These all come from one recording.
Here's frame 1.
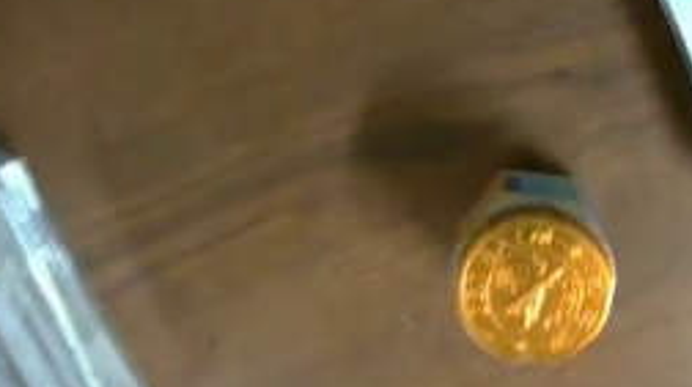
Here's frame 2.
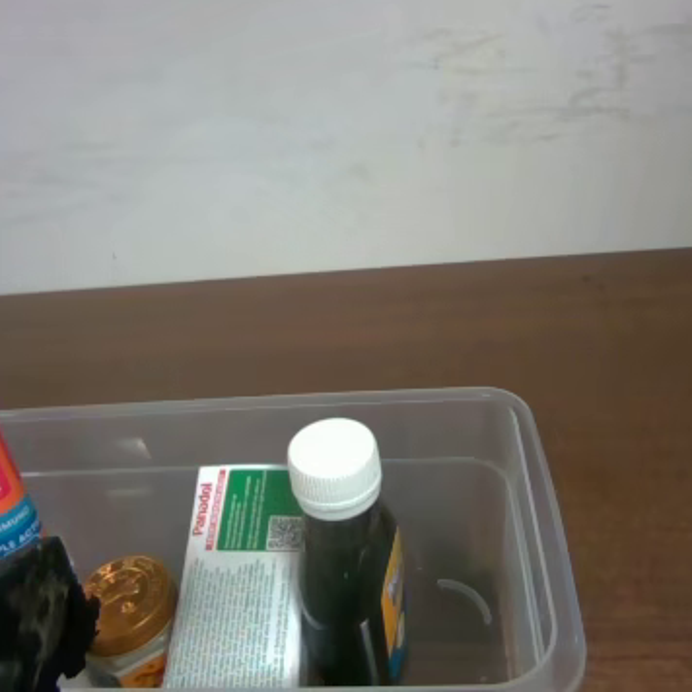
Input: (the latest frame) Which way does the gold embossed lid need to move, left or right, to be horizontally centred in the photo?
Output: right
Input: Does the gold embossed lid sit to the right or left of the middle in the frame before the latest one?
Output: right
